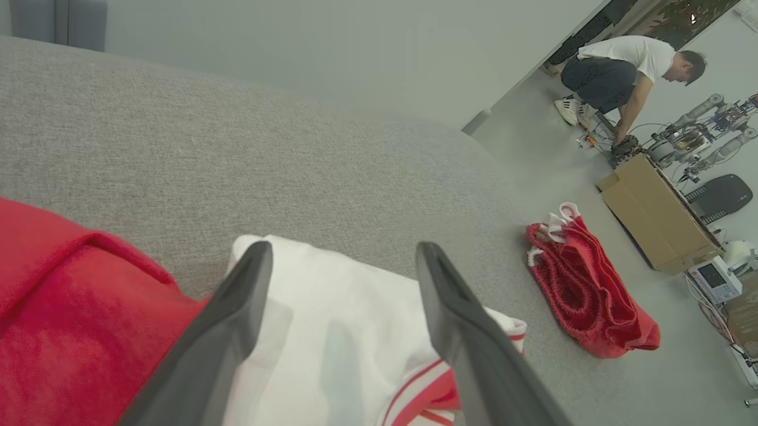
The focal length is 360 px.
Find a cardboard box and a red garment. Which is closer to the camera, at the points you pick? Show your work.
Cardboard box: pixel (678, 243), depth ~ 200.6 cm
Red garment: pixel (600, 316), depth ~ 31.1 cm
Comparison: 31.1 < 200.6
Answer: red garment
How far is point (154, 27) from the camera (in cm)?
51.6
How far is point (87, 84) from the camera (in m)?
0.212
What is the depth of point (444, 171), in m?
0.391
